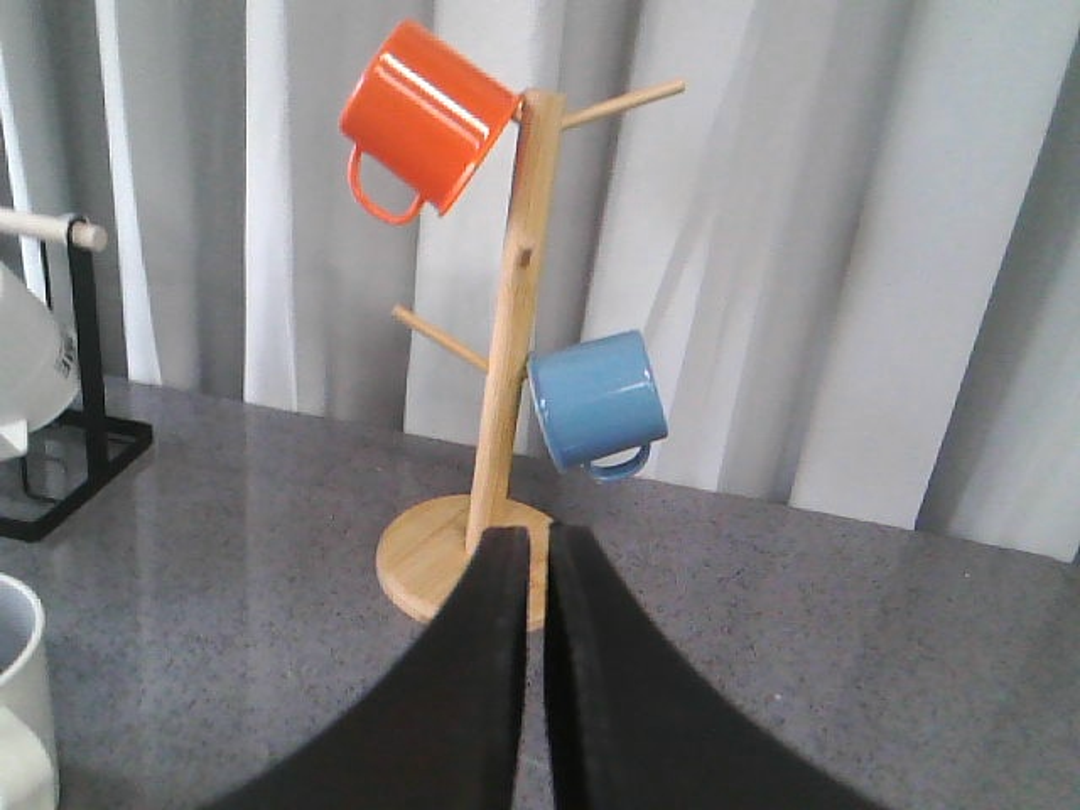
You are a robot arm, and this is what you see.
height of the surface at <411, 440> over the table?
approx. 0.000m

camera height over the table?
approx. 0.336m

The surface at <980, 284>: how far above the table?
approx. 0.201m

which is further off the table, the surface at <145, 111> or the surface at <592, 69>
the surface at <592, 69>

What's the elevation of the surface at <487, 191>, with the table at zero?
approx. 0.204m

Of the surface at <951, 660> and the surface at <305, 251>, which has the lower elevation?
the surface at <951, 660>

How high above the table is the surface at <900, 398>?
approx. 0.108m

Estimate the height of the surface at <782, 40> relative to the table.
approx. 0.330m

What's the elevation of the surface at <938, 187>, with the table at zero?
approx. 0.257m

